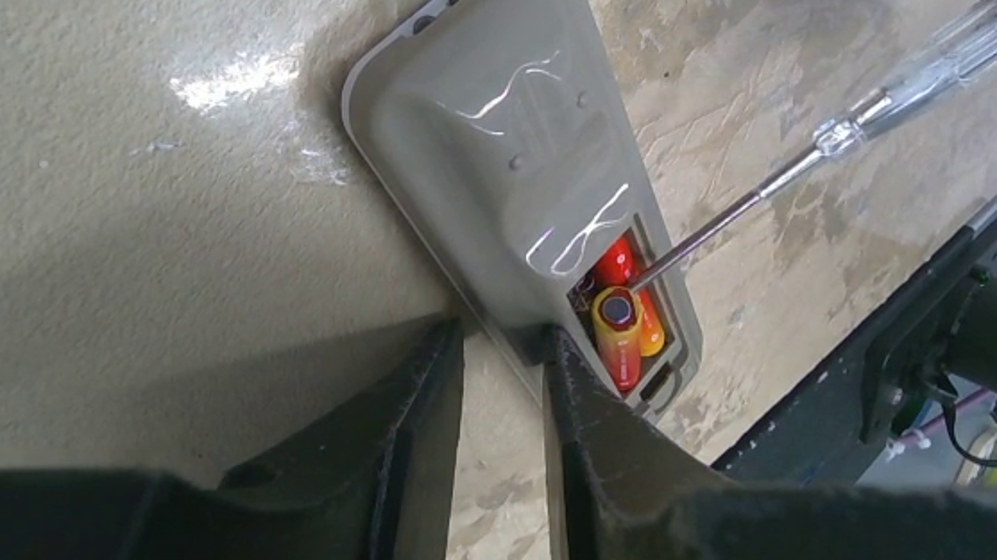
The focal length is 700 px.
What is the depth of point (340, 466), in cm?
7.6
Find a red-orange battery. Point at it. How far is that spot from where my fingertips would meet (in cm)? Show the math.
Where the fingertips would meet: at (500, 339), depth ~ 14.8 cm
Red-orange battery: at (618, 312), depth ~ 15.5 cm
Forward = object depth - fingertip depth = 15.5 - 14.8 = 0.7 cm
Right of the fingertips ~ 2.6 cm
Down from the fingertips ~ -0.5 cm
Straight-line distance = sqrt(forward**2 + right**2 + down**2) = sqrt(0.7**2 + 2.6**2 + (-0.5)**2) = 2.7 cm
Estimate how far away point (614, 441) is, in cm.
8.5
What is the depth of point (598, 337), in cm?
15.8
